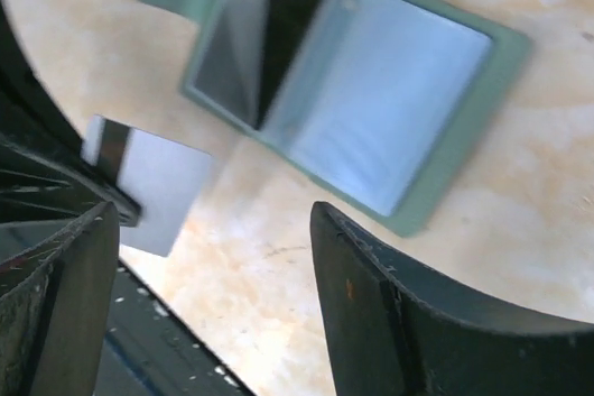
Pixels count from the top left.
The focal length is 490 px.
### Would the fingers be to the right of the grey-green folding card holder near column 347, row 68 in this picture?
No.

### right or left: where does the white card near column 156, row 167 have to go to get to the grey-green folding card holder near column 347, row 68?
right

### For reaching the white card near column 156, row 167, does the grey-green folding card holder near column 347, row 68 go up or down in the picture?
down

